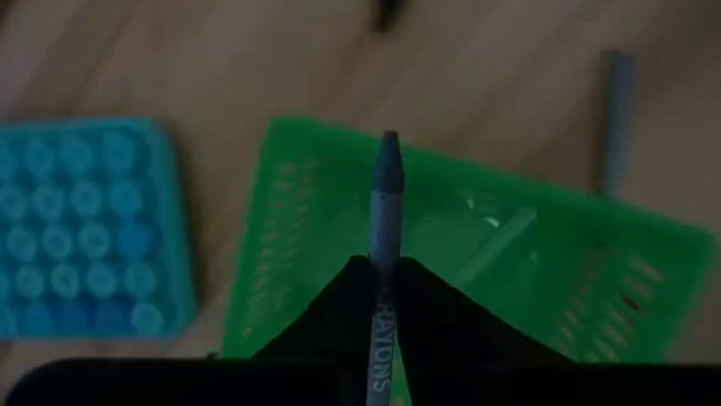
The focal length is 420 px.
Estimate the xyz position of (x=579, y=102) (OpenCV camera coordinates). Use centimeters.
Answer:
(9.4, -4.3, 18.3)

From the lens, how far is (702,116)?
0.589 feet

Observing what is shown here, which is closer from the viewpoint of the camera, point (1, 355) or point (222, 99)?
point (222, 99)

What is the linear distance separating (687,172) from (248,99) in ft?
0.65

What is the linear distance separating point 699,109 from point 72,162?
0.890 ft

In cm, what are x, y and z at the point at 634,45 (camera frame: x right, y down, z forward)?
(11.3, -6.5, 17.7)

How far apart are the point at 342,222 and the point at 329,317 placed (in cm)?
13.1

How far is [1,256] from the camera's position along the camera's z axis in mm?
198

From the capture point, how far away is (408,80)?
0.619ft

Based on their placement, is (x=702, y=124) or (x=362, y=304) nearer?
(x=362, y=304)

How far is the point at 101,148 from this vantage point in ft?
0.60

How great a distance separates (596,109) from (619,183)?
3.5 centimetres

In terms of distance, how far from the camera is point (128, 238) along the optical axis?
18.9 centimetres

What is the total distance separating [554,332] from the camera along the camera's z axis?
0.651 feet

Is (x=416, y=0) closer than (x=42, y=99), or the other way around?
(x=416, y=0)

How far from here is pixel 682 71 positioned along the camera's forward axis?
177 millimetres

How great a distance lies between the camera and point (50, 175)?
18.7 cm

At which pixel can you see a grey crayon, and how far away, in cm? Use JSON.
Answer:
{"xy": [384, 236], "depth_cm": 10.3}
